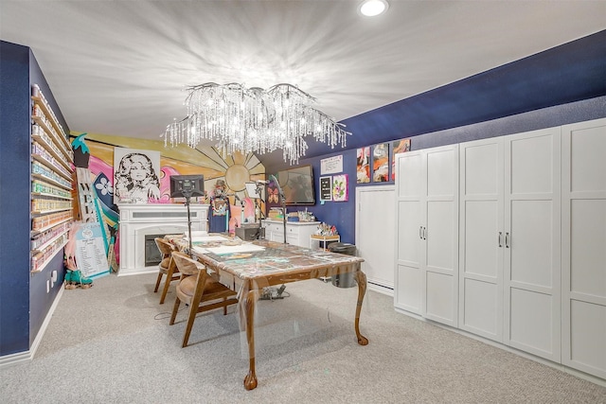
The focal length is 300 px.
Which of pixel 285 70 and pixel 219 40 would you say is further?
pixel 285 70

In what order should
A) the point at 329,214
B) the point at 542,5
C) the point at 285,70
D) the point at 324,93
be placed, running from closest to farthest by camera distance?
the point at 542,5 < the point at 285,70 < the point at 324,93 < the point at 329,214

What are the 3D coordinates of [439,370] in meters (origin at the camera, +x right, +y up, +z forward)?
(1.00, -1.24, 2.22)

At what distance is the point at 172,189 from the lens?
3.46 metres

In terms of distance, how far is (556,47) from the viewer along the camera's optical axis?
2.25m

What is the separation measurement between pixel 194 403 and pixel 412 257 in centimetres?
241

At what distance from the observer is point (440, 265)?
2.99m

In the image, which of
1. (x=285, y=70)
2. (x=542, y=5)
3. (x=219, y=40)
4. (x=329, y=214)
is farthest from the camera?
(x=329, y=214)

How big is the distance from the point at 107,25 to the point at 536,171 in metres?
3.32

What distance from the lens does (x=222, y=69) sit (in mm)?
2775

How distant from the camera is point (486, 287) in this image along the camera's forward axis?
2.66 metres

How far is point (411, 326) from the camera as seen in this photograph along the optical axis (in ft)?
9.84

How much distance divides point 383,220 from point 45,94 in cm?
419

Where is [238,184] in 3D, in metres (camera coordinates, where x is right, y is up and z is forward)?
(-1.42, 0.39, 6.64)

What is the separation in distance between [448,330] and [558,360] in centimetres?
83

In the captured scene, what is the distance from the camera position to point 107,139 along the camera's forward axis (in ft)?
17.7

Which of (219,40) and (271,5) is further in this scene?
(219,40)

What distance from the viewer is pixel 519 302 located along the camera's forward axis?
2.46 m

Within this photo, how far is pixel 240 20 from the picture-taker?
6.61ft

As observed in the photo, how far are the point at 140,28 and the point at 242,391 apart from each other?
255cm

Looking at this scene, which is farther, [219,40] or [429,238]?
[429,238]

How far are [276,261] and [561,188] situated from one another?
2.23 m

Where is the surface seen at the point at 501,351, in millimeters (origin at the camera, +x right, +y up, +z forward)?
(1652, -1246, 2518)
